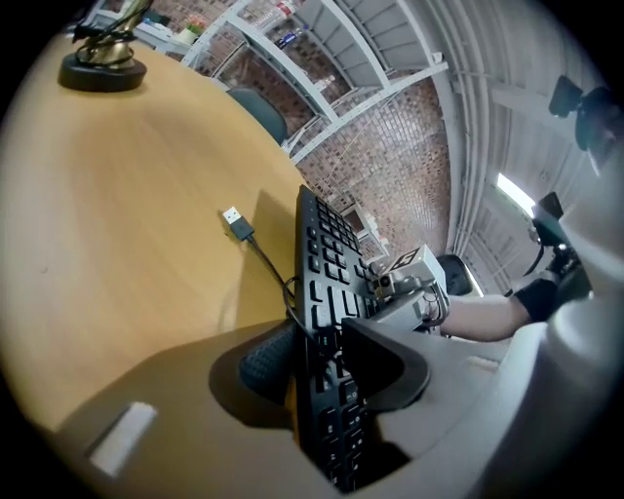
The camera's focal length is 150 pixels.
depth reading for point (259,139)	0.3 m
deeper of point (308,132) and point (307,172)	Point (307,172)
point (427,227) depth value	2.6 m
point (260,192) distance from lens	0.2 m
